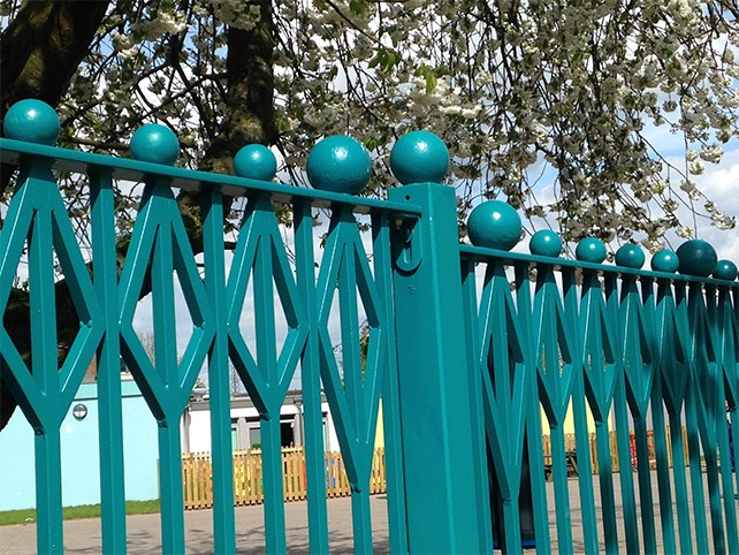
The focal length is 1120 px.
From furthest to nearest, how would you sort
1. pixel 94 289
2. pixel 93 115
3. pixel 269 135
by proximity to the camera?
pixel 93 115 → pixel 269 135 → pixel 94 289

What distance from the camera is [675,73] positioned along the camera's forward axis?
7785 millimetres

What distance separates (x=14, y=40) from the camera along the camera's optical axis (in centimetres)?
489

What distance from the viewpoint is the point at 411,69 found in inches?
259

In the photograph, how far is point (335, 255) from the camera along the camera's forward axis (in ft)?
6.97

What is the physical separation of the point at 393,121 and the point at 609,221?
2.29 meters

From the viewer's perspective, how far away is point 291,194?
200cm

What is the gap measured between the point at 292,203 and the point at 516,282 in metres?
0.80

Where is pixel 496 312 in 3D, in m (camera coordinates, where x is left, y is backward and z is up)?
(-0.29, -2.58, -0.08)

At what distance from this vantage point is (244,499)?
2395 centimetres

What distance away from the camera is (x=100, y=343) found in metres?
1.67

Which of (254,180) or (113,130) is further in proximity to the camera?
(113,130)

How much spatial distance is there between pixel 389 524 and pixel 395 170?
2.43 ft

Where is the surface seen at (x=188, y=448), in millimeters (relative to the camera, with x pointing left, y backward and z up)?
(4576, -28266, -4315)

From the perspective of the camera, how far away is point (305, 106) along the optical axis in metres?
6.74

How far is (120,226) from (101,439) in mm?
5285

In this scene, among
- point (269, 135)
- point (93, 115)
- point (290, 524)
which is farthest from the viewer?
point (290, 524)

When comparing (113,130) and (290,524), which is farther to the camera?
(290,524)

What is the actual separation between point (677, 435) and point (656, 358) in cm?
33

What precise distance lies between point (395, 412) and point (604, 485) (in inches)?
39.8

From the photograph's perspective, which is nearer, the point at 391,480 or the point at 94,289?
the point at 94,289

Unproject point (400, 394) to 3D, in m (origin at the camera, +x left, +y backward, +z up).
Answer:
(-0.06, -2.29, -0.24)

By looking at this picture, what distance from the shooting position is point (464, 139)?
727 cm
